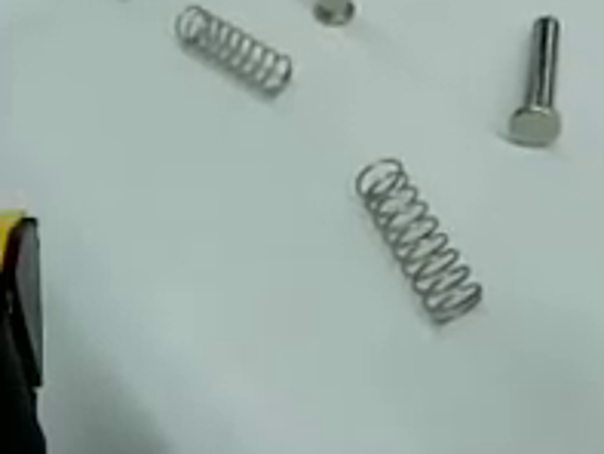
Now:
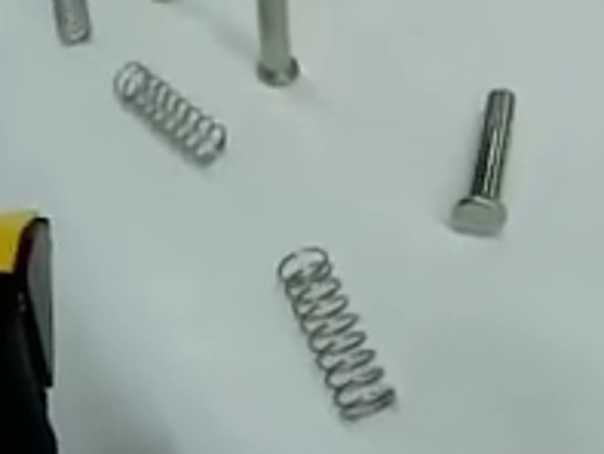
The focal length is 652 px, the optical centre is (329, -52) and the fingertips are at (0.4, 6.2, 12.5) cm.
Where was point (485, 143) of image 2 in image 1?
[536, 63]
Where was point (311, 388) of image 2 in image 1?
[390, 303]
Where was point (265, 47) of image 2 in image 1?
out of view
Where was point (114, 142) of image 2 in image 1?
[177, 84]
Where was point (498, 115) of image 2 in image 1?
[545, 38]
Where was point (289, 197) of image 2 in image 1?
[355, 123]
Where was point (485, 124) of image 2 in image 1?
[534, 47]
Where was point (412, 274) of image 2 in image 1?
[477, 182]
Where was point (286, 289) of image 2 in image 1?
[364, 204]
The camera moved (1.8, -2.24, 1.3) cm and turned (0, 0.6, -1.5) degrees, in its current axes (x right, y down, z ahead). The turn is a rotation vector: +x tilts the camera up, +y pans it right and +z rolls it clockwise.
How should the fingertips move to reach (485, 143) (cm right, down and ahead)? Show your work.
Match in image 1: (536, 63)
Lens distortion: significant, but it mostly cancels in the depth
With the camera's turn undone = (536, 63) rotated by (0, -0.6, 1.5) degrees = (525, 68)
Shift in y = 68 - 143 = -75 px
Pixels from centre = 68 - (-52) = 120 px
Depth = (focal length * move down - pixels from centre * move ahead) / shift = (652 * (-2.24) - 120 * 1.3) / (-75) = (-1460.48 - 156) / (-75) = -1616.48 / (-75) = 21.6 cm
Right of the camera: about 5.5 cm
Down from the camera: about 6.8 cm
Offset = (right, down, depth) - fingertips = (5.5, 6.8, 21.6) - (0.4, 6.2, 12.5) = (5.1, 0.6, 9.1) cm
Between the fingers? no
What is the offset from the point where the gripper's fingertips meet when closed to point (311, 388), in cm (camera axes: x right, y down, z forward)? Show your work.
Match in image 1: (390, 303)
Lens distortion: too large to triangulate
Depth by eye: about 14.2 cm
Right of the camera: about -0.5 cm
Down from the camera: about 11.5 cm
Offset = (right, down, depth) - fingertips = (-0.5, 11.5, 14.2) - (0.4, 6.2, 12.5) = (-0.9, 5.3, 1.7) cm
Between the fingers? no
